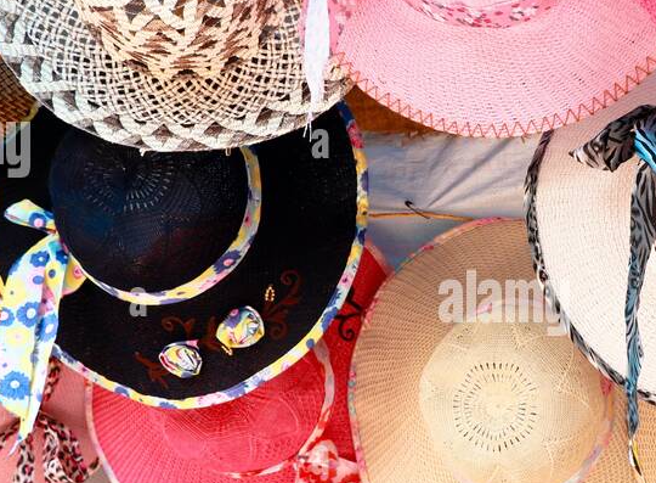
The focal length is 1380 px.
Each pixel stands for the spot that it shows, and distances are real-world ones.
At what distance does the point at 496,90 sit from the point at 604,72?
163 mm

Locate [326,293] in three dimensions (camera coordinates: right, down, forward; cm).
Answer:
(0, 9, 251)

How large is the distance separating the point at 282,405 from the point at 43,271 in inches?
20.0

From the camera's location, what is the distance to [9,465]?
317cm

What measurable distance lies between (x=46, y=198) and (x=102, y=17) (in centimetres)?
68

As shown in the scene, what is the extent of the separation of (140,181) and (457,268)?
0.68m

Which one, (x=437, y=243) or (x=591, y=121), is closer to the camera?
(x=591, y=121)

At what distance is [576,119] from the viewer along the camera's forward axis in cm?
208

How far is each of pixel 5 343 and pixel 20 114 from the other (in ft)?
1.48

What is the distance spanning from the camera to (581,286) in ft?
7.33

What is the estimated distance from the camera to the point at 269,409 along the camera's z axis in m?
2.70

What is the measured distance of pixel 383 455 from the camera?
8.94 ft

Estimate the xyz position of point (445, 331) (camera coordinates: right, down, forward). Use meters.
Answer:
(0.23, 0.18, 2.70)

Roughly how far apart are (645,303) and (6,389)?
1.17 m

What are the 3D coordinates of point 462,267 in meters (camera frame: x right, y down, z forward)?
(0.26, 0.05, 2.72)

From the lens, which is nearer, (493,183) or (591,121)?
(591,121)

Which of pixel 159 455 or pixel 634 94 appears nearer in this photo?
pixel 634 94

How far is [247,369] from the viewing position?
2.54 metres

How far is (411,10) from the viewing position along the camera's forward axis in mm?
2104

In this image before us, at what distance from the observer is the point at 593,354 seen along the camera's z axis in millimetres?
2212

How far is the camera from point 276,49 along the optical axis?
2201 millimetres
